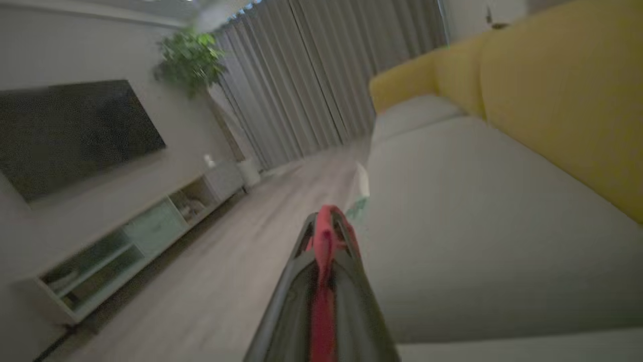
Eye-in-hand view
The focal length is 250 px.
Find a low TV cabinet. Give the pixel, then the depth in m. (126, 251), 1.82 m
